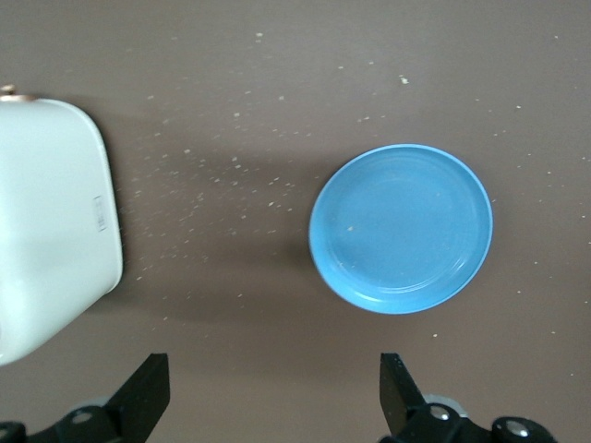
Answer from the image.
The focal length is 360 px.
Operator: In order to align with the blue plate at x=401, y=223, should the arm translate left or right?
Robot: The lateral correction needed for the blue plate at x=401, y=223 is to the right.
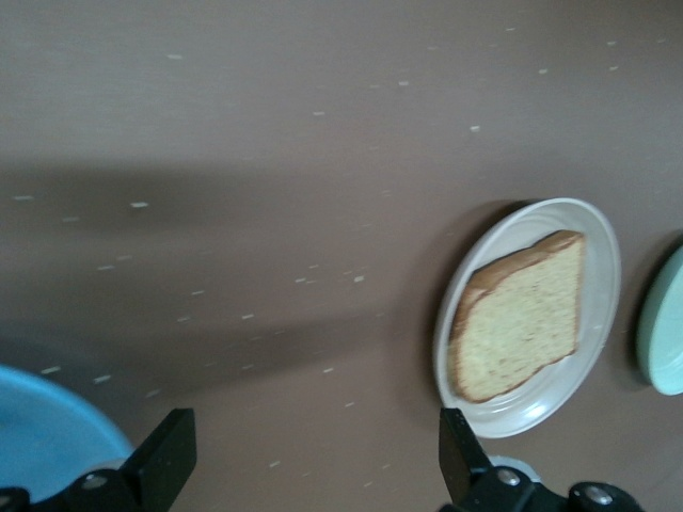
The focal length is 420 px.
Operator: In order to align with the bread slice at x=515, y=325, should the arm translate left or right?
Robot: The lateral correction needed for the bread slice at x=515, y=325 is to the right.
